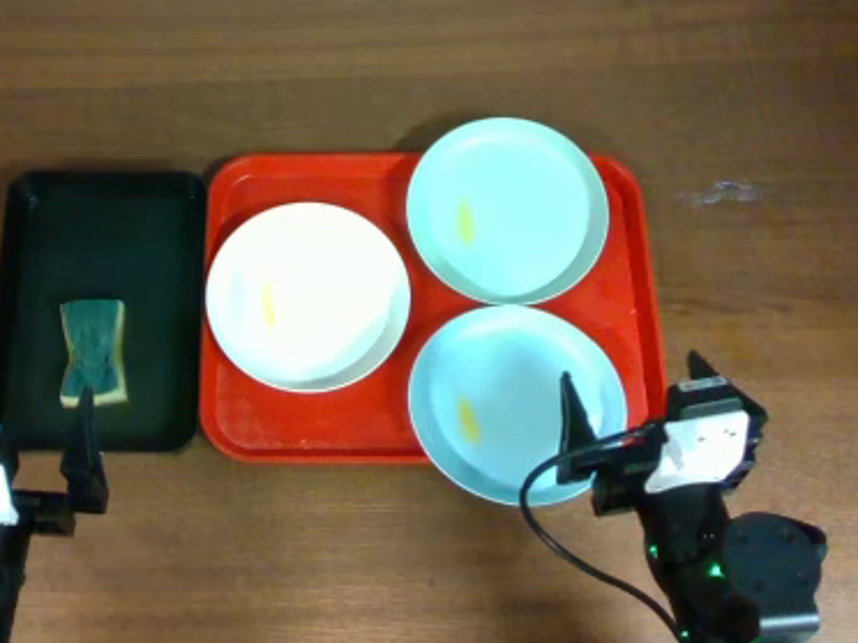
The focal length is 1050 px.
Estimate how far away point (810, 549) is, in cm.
61.3
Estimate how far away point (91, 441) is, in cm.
75.2
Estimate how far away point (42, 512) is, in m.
0.686
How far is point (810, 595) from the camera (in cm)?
59.8
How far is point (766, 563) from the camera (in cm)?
60.9
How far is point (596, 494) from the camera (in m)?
0.753
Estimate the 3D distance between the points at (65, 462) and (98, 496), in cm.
3.8
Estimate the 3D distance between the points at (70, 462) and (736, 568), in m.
0.418
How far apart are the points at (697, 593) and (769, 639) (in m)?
0.054
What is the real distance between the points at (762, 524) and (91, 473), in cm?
41.9
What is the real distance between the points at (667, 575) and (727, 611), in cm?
6.7
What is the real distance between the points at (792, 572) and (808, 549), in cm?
1.9
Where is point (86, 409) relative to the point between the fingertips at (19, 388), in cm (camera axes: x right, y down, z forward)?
5.2, 1.3, -1.8
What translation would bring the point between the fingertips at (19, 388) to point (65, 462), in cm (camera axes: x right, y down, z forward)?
4.7, 4.3, -6.1
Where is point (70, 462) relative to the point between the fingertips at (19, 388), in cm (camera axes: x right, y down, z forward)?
5.0, 4.3, -6.1
